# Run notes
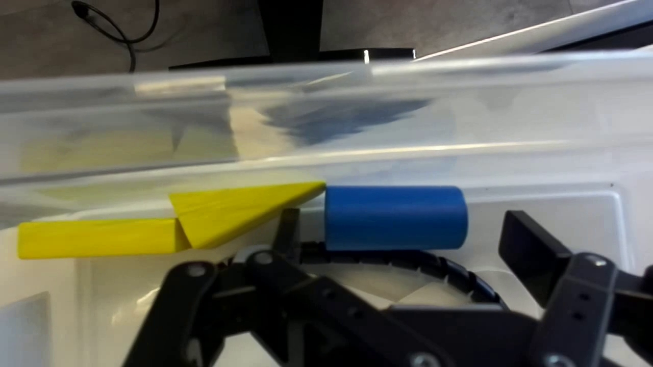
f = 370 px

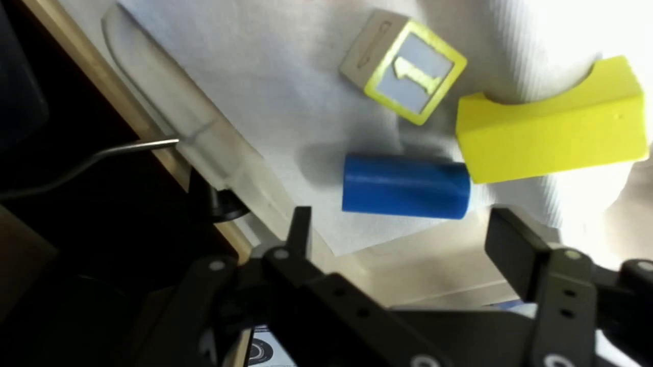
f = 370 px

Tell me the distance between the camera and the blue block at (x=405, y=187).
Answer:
Approx. 7.2 inches
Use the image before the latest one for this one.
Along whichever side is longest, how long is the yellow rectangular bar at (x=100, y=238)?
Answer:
Approx. 2.5 inches
